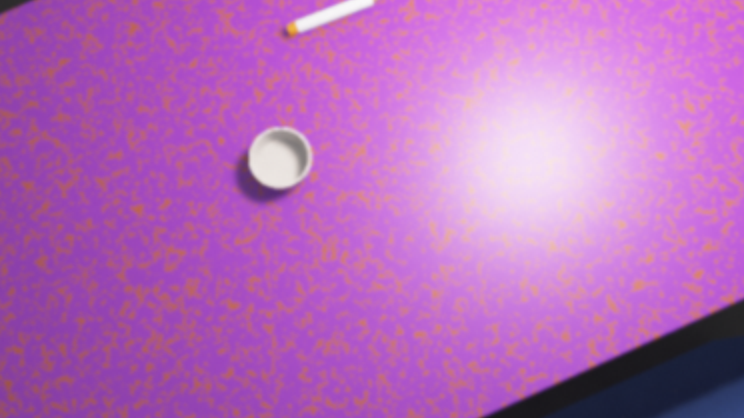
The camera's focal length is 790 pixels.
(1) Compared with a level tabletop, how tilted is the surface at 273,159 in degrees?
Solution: 1
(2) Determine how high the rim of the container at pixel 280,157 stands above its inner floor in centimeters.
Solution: 3.0
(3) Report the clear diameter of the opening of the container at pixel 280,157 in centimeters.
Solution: 7.6
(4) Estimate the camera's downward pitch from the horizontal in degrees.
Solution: 77
